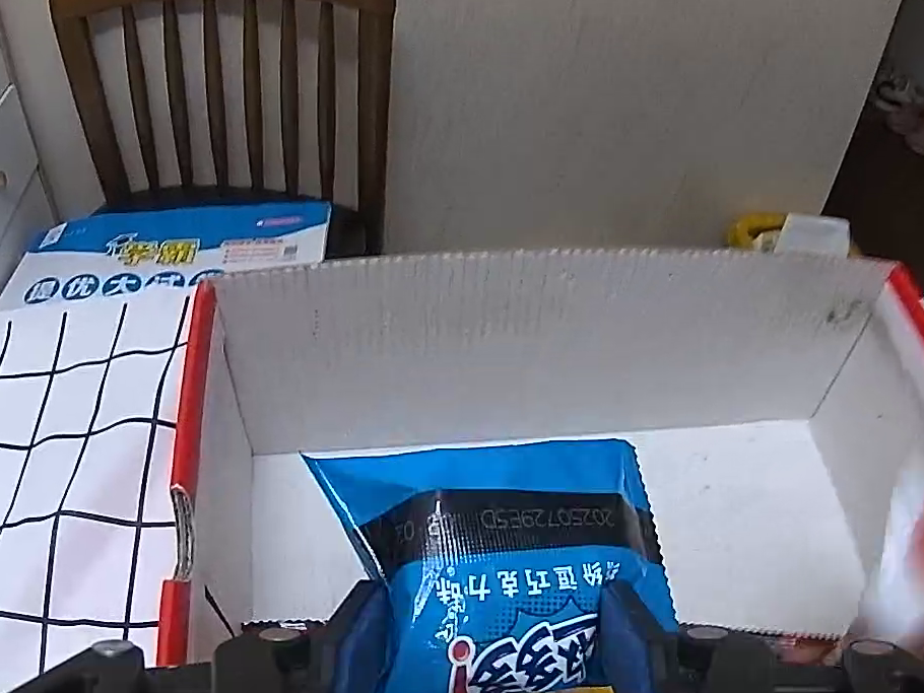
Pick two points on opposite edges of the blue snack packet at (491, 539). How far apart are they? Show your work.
Physical size ≈ 5.1 cm
Endpoints: (473, 448), (521, 692)
Size in the image = √((521 - 473)² + (692 - 448)²) = 249 px
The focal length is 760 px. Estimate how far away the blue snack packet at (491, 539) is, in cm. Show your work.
Depth = focal length · physical size / size in the image = 760 · 5.1 / 249 = 15.6 cm
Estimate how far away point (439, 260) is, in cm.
25.8
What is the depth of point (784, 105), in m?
1.058
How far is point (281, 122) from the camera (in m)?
0.907
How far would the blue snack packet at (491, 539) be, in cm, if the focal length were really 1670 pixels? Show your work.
Depth = focal length · physical size / size in the image = 1670 · 5.1 / 249 = 34.2 cm
